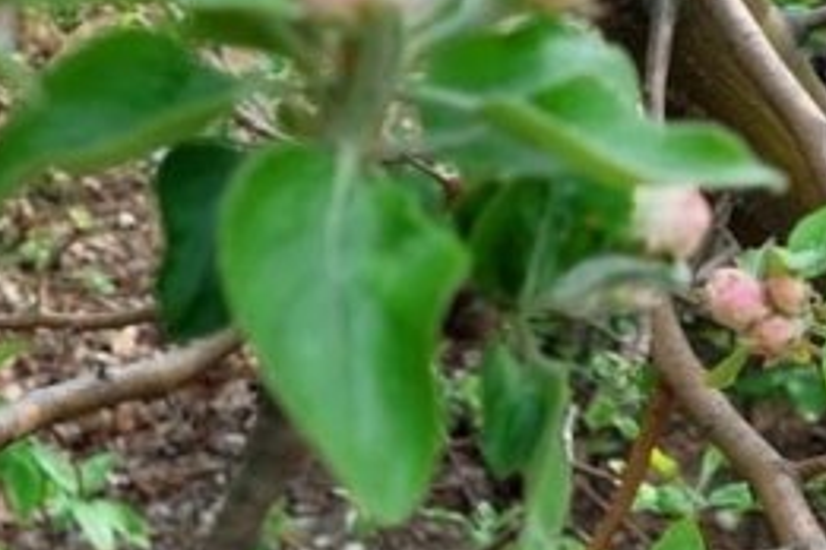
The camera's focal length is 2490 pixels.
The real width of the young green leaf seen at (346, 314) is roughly 3 cm.
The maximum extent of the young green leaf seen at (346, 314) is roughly 5 cm.
